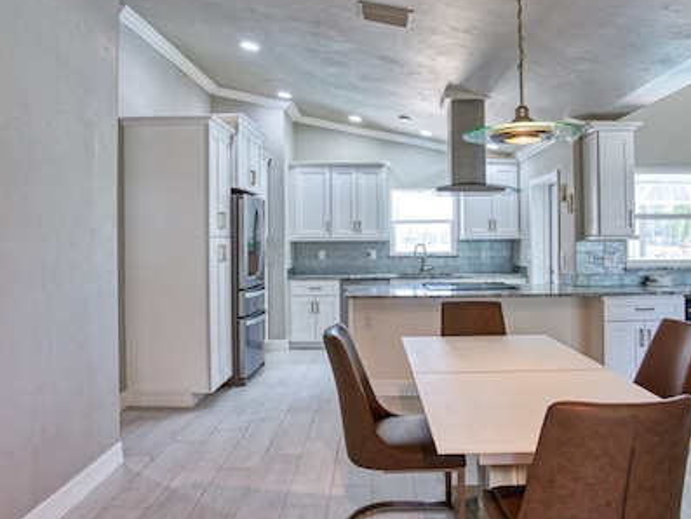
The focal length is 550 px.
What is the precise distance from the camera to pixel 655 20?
271 cm

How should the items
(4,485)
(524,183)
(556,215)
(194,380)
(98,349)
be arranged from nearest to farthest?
(4,485) → (98,349) → (194,380) → (556,215) → (524,183)

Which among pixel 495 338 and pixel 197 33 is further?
pixel 197 33

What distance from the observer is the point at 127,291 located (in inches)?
175

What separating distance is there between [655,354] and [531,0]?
73.2 inches

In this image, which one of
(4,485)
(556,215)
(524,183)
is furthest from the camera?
(524,183)

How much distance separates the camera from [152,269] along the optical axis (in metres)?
4.44

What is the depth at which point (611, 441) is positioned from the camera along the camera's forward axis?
4.27ft

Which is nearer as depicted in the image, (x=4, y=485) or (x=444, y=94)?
(x=4, y=485)

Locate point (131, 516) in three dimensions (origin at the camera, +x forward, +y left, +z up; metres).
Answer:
(2.72, 1.00, -1.21)

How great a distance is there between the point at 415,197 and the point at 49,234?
512 cm

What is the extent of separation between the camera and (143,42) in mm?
4758

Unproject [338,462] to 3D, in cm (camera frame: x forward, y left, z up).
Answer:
(330, 3, -119)

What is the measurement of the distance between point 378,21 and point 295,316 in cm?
403

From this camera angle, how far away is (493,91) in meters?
4.35

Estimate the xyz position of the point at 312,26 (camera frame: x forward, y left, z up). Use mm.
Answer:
(3819, 225, 1634)

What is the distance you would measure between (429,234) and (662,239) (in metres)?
2.87

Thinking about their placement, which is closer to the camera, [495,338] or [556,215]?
[495,338]

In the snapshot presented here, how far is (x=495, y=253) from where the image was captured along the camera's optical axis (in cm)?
715

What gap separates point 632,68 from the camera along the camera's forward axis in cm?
342

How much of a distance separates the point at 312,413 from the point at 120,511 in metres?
1.69

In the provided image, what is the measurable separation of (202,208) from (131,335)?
1153mm

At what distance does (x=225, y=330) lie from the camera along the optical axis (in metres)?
4.81
